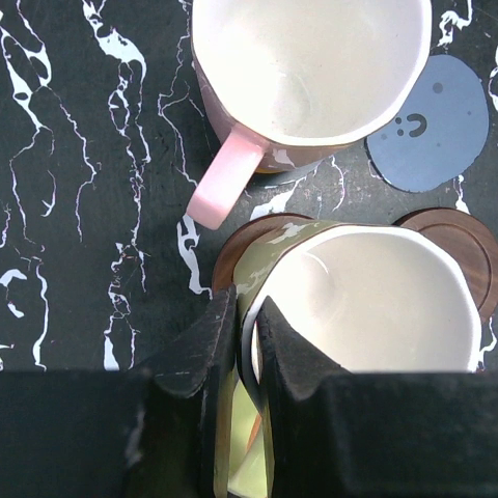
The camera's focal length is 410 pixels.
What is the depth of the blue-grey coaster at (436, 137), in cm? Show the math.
Real size ≈ 9.0 cm
Edge pixels: (393, 185), (477, 76)
Apparent size = √((477 − 393)² + (185 − 76)²) = 138 px
Depth = focal length × real size / apparent size = 410 × 9.0 / 138 = 26.7 cm
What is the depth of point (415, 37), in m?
0.142
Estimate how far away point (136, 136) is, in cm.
24.4
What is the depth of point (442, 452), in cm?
3.0
